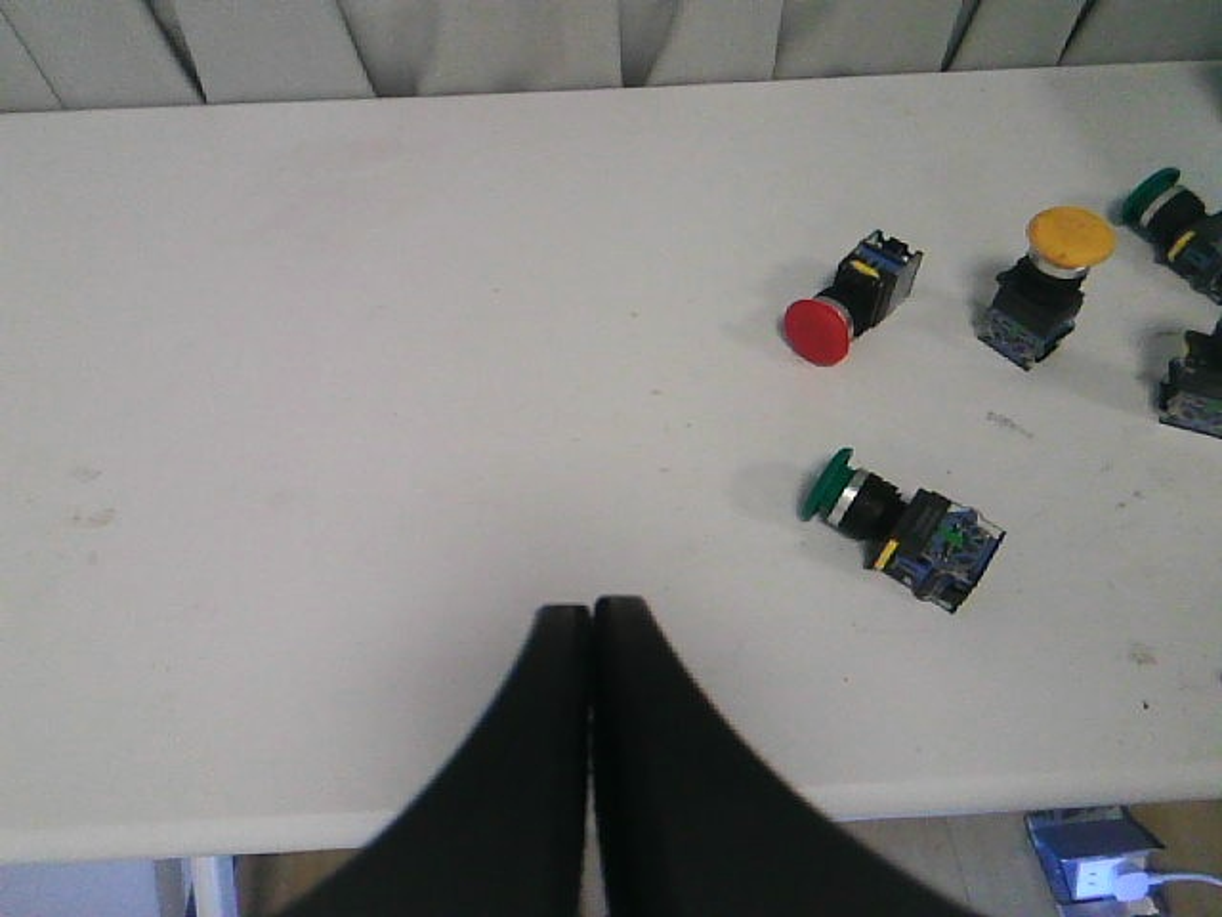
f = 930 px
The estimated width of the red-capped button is 3.6 centimeters.
